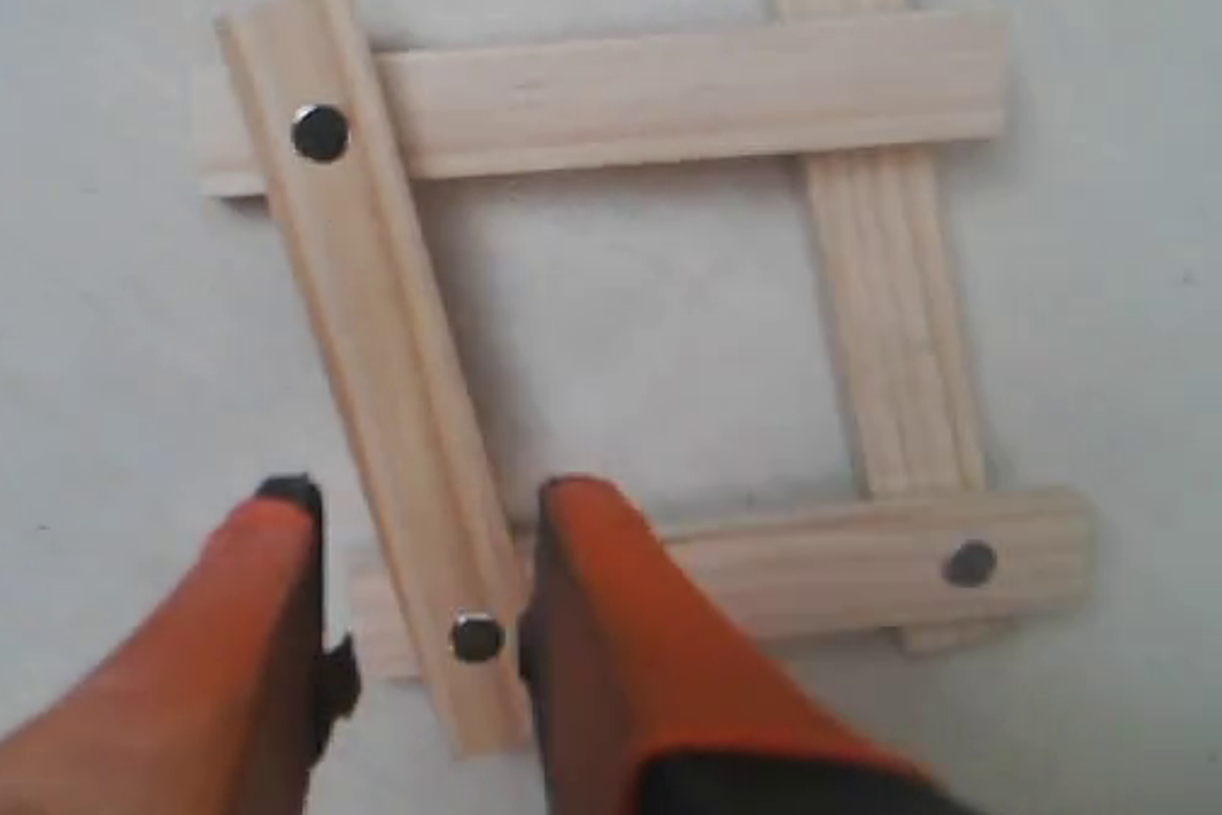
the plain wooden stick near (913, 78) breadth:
16 mm
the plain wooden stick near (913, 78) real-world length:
83 mm
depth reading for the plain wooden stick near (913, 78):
161 mm
